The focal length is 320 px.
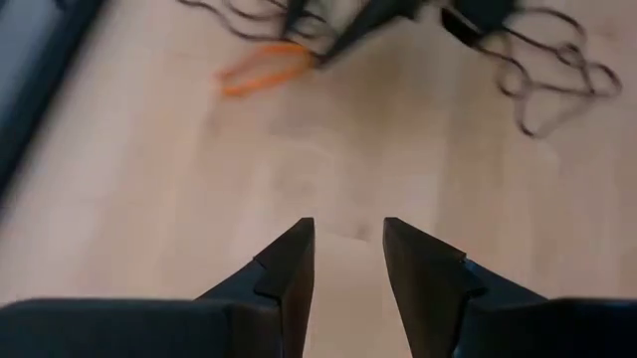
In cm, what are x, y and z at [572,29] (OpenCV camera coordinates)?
(22.8, -13.9, 28.9)

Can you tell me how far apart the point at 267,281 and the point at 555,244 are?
0.258 meters

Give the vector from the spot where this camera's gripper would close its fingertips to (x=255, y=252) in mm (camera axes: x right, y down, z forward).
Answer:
(-57, 31, 119)

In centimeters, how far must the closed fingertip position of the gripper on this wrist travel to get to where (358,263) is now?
12.8

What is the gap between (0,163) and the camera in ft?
0.717

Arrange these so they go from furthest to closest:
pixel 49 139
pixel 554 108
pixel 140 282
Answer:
pixel 554 108 → pixel 49 139 → pixel 140 282

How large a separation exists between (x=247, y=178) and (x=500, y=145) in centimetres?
20.1

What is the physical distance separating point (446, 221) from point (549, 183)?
0.092 meters

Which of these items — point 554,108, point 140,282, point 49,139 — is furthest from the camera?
point 554,108

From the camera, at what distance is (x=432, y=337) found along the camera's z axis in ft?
0.239

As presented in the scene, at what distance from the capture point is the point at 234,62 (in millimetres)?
265

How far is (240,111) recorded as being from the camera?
254 mm

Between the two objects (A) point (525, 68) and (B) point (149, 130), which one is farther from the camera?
(A) point (525, 68)

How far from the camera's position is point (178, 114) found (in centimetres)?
25.1

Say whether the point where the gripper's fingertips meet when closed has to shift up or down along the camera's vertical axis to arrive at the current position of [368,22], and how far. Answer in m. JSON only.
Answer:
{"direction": "up", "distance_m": 0.120}

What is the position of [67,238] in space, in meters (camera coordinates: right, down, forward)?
(-0.179, 0.039, 0.224)

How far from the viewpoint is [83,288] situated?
0.217 m

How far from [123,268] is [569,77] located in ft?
1.270

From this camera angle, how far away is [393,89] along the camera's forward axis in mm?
266

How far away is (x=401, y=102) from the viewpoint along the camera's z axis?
0.862 feet

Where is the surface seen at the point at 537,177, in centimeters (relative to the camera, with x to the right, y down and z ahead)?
(17.1, -0.4, 25.2)

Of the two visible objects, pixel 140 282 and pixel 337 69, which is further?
pixel 337 69

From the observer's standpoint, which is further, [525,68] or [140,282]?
[525,68]

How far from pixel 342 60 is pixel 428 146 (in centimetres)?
10.1

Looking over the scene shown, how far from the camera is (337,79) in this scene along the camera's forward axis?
26.6 cm

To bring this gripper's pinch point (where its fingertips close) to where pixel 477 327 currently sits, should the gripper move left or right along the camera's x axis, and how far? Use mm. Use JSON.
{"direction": "right", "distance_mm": 17}

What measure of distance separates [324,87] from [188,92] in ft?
0.358
